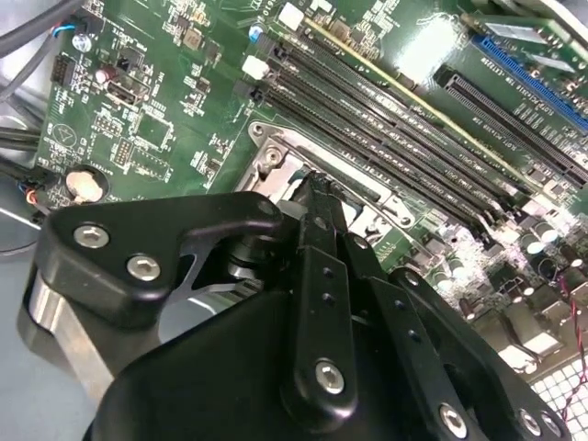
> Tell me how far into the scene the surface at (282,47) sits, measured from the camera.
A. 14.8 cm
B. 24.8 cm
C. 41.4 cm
A
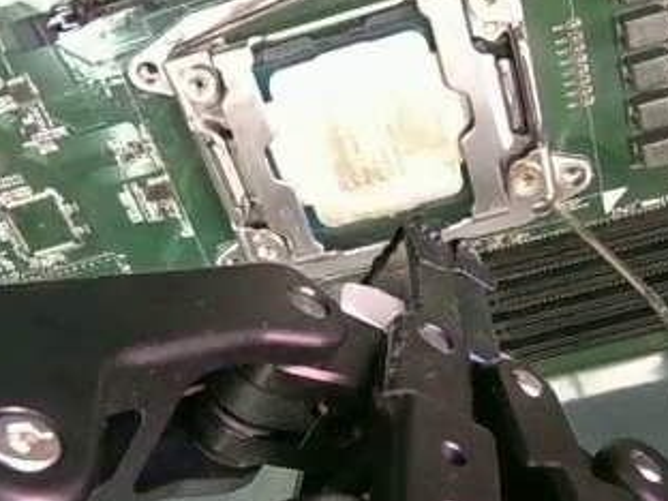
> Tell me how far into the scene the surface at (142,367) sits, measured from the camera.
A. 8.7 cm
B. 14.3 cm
A
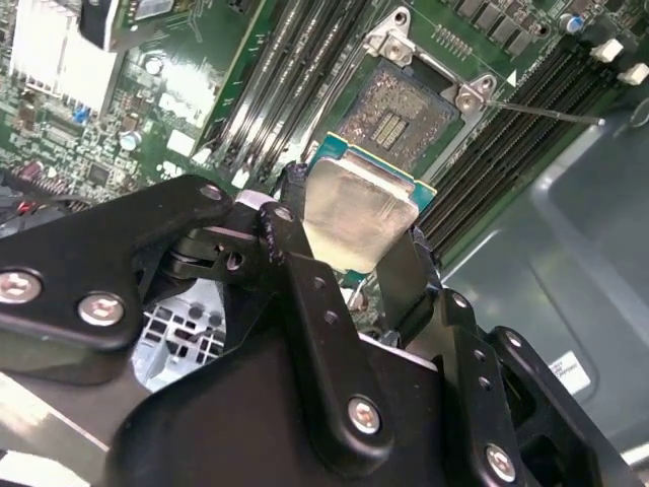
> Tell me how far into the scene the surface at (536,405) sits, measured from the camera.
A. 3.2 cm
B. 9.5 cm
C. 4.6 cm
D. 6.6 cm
B
